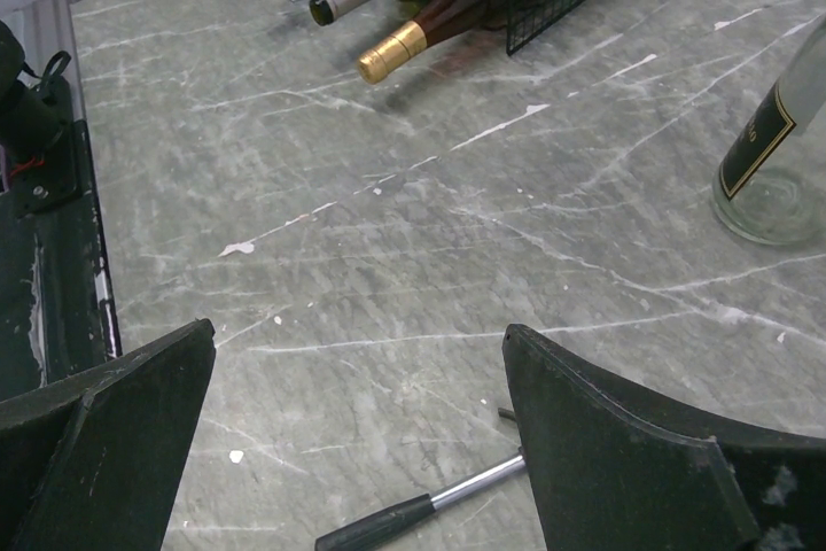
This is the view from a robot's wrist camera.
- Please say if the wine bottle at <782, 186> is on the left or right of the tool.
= right
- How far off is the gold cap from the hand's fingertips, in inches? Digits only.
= 14.9
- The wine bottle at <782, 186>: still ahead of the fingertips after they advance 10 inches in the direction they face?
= no
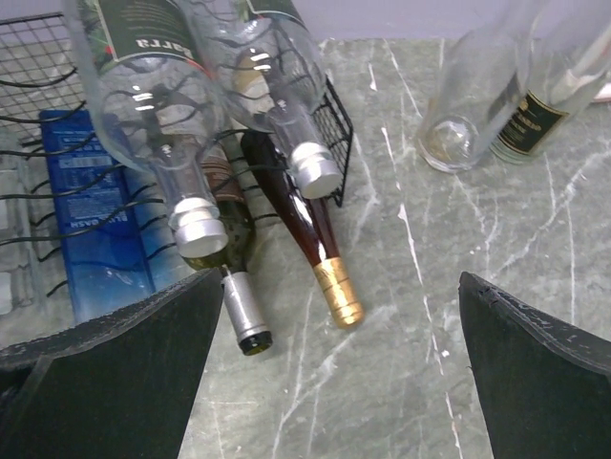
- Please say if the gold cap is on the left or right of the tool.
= left
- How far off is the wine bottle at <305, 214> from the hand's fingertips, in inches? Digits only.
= 10.2
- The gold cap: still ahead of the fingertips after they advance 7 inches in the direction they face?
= no
